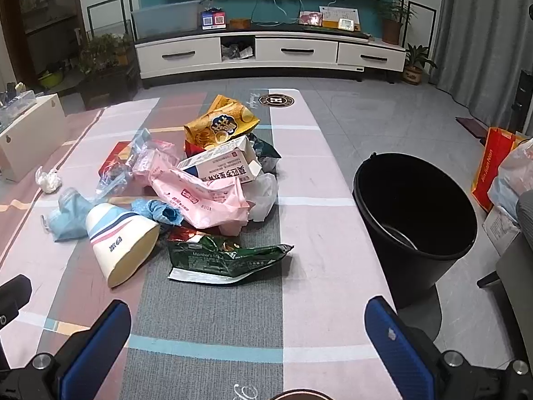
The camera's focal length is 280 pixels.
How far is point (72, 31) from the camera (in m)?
2.50
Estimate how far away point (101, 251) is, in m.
0.29
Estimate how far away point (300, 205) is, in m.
0.38
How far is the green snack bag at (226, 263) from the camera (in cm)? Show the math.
Actual size ≈ 4.8 cm
Edge pixels: (223, 284), (231, 240)
Size in the image = √((231 − 223)² + (284 − 240)²) = 45 px
Depth = focal length × actual size / size in the image = 280 × 4.8 / 45 = 29.9 cm
